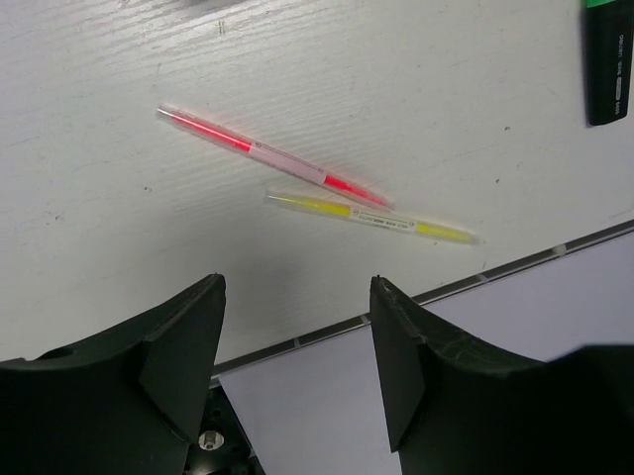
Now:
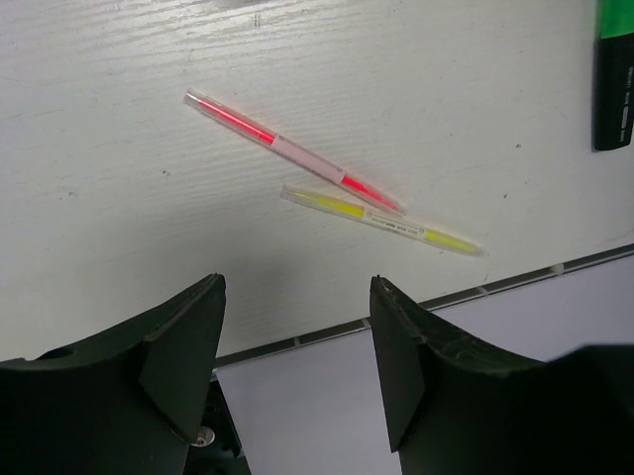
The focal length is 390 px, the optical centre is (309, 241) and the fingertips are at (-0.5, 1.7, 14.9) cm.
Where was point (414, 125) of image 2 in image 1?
[394, 117]
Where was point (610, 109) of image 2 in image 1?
[603, 81]
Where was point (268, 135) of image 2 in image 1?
[245, 142]
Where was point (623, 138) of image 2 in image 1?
[619, 110]
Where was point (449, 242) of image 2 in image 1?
[441, 233]
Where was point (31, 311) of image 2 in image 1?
[34, 333]
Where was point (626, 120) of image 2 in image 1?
[620, 91]
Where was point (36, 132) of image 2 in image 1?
[15, 161]
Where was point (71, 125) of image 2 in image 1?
[49, 150]
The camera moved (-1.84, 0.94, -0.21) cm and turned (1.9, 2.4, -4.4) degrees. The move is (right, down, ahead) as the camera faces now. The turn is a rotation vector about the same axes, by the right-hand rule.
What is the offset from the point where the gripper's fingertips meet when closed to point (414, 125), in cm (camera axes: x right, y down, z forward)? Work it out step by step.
Same point in image 1: (394, 117)
Lens distortion: small
Corrected for the turn = (394, 117) rotated by (-1.9, -2.4, 4.4) degrees = (385, 138)
Disparity in x = 385 - 414 = -29 px
Pixels from centre = 385 - 309 = 76 px
Depth = (focal length * move right - pixels from centre * move ahead) / disparity = (390 * (-1.84) - 76 * (-0.21)) / (-29) = (-717.6 - (-15.96)) / (-29) = -701.64 / (-29) = 24.2 cm
Right of the camera = (x - centre x) * depth / focal length = (414 - 309) * 24.2 / 390 = 6.5 cm
Down from the camera = (y - centre y) * depth / focal length = (125 - 241) * 24.2 / 390 = -7.2 cm
From the fingertips = (right, down, depth) - fingertips = (6.5, -7.2, 24.2) - (-0.5, 1.7, 14.9) = (7.0, -8.9, 9.3) cm
If I closed now, would that point be between the fingertips? no
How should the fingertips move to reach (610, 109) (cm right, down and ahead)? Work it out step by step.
Same point in image 1: (603, 81)
Lens distortion: small
Corrected for the turn = (603, 81) rotated by (-1.9, -2.4, 4.4) degrees = (585, 122)
Disparity in x = 585 - 610 = -25 px
Pixels from centre = 585 - 309 = 276 px
Depth = (focal length * move right - pixels from centre * move ahead) / disparity = (390 * (-1.84) - 276 * (-0.21)) / (-25) = (-717.6 - (-57.96)) / (-25) = -659.64 / (-25) = 26.4 cm
Right of the camera ~ 20.7 cm
Down from the camera ~ -9.1 cm
From the fingertips = (right, down, depth) - fingertips = (20.7, -9.1, 26.4) - (-0.5, 1.7, 14.9) = (21.2, -10.8, 11.5) cm
If I closed now, would that point be between the fingertips? no
